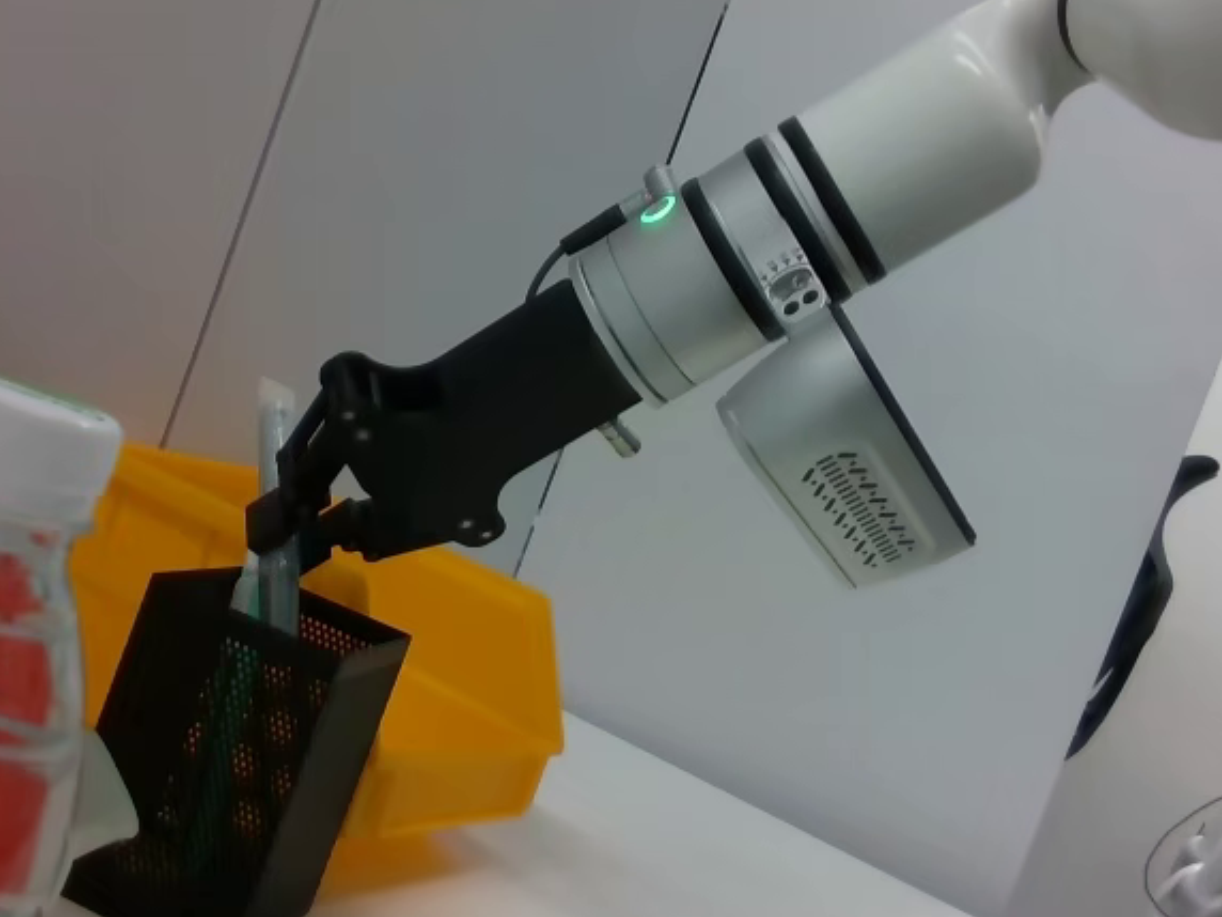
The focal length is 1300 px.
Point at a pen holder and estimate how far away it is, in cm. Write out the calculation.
Location: (236, 727)
Endpoints: (100, 722), (344, 813)
Apparent span = sqrt((344 - 100)^2 + (813 - 722)^2) = 260 px
Physical span: about 9.1 cm
Depth = focal length * physical span / apparent span = 1300 * 9.1 / 260 = 45.5 cm
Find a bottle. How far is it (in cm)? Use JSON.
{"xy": [7, 467], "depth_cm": 20.1}
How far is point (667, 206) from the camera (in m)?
0.403
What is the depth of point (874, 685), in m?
0.903
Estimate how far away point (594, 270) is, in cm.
40.9
